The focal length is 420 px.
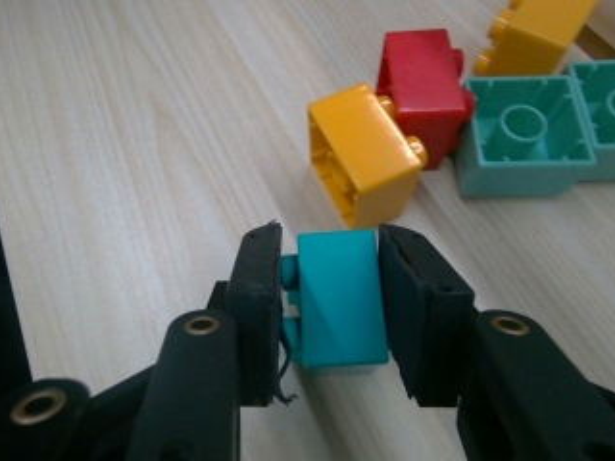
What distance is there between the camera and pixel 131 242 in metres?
0.138

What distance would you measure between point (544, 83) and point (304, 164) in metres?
0.078

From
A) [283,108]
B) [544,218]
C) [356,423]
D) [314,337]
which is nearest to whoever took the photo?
[314,337]

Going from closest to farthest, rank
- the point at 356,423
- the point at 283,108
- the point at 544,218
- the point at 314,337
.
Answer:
1. the point at 314,337
2. the point at 356,423
3. the point at 544,218
4. the point at 283,108

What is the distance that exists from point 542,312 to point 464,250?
28 millimetres

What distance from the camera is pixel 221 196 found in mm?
143

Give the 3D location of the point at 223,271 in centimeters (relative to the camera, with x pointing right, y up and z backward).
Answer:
(-2.7, -1.3, -13.3)

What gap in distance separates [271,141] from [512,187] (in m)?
0.081

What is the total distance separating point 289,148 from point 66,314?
0.092m

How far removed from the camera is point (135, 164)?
0.150 metres

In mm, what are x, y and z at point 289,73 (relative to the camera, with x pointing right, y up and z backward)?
(-7, 61, -163)

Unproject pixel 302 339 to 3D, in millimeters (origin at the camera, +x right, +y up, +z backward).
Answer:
(-1, -23, -90)

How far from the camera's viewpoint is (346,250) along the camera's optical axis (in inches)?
3.76

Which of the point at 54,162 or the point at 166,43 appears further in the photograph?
the point at 166,43

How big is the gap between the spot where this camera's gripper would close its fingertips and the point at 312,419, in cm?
4.6

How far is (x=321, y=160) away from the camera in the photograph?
0.140 metres

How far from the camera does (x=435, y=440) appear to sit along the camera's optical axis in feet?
0.368

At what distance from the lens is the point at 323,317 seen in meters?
0.090

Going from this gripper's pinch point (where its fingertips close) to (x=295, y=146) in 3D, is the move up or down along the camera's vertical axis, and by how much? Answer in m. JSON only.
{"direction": "up", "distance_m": 0.036}

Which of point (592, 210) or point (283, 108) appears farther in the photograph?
point (283, 108)

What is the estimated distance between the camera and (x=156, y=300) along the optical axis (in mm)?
130

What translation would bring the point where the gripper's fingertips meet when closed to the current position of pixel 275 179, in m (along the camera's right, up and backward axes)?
(-0.016, 0.024, -0.032)

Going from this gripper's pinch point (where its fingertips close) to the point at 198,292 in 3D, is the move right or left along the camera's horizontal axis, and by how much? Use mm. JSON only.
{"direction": "left", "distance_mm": 39}

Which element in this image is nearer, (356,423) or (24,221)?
(356,423)

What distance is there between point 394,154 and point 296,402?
7.3 cm

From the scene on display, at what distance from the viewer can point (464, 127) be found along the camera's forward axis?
0.423 ft

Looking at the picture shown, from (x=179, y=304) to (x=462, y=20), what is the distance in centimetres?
15.4
